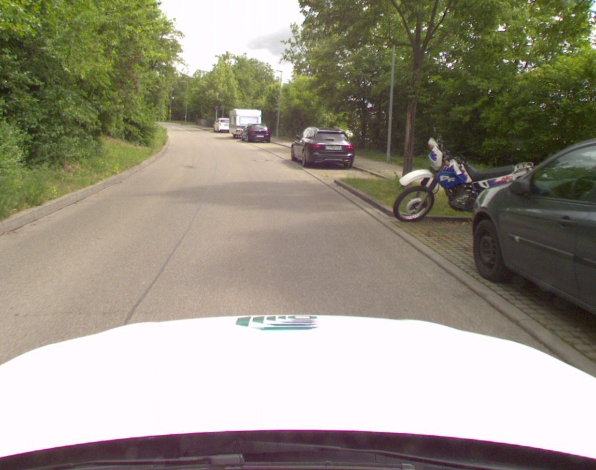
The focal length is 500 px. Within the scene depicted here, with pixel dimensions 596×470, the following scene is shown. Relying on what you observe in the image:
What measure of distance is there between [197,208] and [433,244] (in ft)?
15.5

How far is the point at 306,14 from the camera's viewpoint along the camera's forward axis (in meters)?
10.5

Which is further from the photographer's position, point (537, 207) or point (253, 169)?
point (253, 169)

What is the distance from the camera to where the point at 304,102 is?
36206 mm

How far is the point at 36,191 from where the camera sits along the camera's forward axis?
8.52m

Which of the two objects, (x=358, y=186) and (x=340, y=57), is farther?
(x=340, y=57)

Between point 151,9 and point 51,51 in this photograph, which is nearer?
point 51,51

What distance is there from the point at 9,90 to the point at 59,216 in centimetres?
249

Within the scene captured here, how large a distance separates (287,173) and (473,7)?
7.61 m

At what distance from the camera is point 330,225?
7.95m

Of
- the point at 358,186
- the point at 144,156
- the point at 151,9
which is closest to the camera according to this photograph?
the point at 151,9

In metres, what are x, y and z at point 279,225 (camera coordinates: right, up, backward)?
(-0.31, 0.17, -7.88)

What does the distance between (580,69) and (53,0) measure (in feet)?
45.3

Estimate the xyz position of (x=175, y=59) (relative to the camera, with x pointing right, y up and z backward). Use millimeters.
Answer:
(-6900, 9574, -26375)

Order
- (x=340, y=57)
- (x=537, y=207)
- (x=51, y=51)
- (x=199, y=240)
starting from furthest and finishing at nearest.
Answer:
(x=340, y=57) → (x=51, y=51) → (x=199, y=240) → (x=537, y=207)

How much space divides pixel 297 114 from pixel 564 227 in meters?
38.6

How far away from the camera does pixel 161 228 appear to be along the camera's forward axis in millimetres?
7751

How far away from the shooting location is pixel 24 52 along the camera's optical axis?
939 centimetres

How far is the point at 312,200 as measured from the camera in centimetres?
1043

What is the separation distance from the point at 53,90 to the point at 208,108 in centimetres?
6455

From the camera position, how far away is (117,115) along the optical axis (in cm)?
1425

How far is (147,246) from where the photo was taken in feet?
21.7

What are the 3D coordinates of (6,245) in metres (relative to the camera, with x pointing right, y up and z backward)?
(-3.83, -0.13, -6.54)
